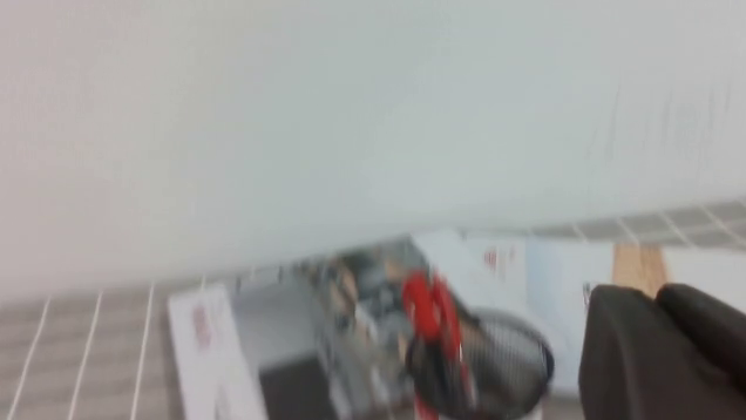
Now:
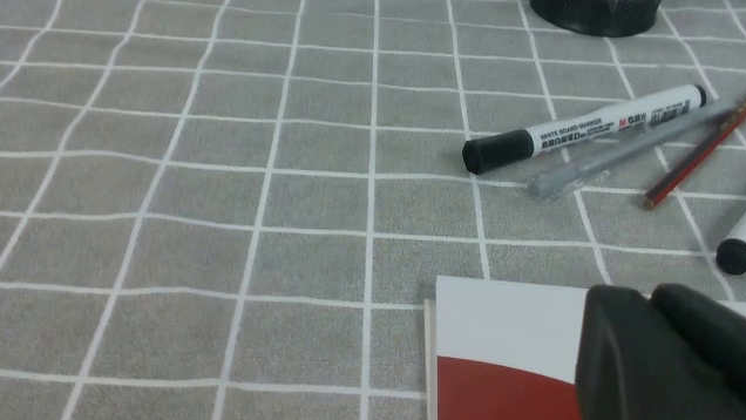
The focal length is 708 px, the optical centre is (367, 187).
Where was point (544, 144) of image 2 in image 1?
out of view
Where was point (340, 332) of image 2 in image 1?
out of view
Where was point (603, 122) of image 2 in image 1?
out of view
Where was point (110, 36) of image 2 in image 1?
out of view
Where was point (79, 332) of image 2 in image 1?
out of view
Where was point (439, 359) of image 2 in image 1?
out of view
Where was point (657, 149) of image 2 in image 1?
out of view
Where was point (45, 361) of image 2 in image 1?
out of view
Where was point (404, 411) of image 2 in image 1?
out of view
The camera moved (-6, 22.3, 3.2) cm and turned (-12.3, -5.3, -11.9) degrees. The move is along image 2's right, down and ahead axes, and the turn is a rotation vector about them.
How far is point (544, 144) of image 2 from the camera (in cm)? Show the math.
Match in image 1: out of view, so can't triangulate
Depth ≈ 34.7 cm
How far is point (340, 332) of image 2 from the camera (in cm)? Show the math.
Match in image 1: out of view, so can't triangulate
Depth ≈ 26.4 cm
